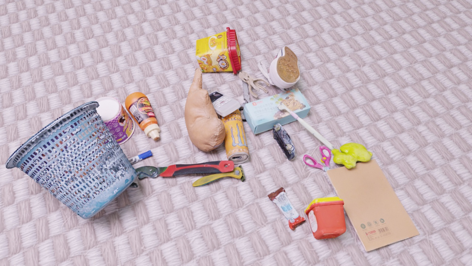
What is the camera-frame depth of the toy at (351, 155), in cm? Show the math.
Opposite edges: (334, 162), (366, 148)
Actual span across the view ≈ 8.9 cm
Span in pixels = sqrt((366 - 334)^2 + (162 - 148)^2) = 35 px
Focal length ≈ 340 px
Distance = focal length * actual span / span in pixels = 340 * 8.9 / 35 = 86.5 cm
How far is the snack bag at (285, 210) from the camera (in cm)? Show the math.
Opposite edges: (275, 191), (299, 225)
Actual span across the view ≈ 9.9 cm
Span in pixels = sqrt((299 - 275)^2 + (225 - 191)^2) = 42 px
Distance = focal length * actual span / span in pixels = 340 * 9.9 / 42 = 80.1 cm
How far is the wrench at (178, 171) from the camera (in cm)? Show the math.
Opposite edges: (136, 173), (234, 165)
Actual span across the view ≈ 24.7 cm
Span in pixels = sqrt((234 - 136)^2 + (173 - 165)^2) = 98 px
Distance = focal length * actual span / span in pixels = 340 * 24.7 / 98 = 85.7 cm
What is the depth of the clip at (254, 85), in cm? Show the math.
Opposite edges: (238, 73), (269, 85)
Actual span across the view ≈ 9.9 cm
Span in pixels = sqrt((269 - 238)^2 + (85 - 73)^2) = 33 px
Distance = focal length * actual span / span in pixels = 340 * 9.9 / 33 = 102.0 cm
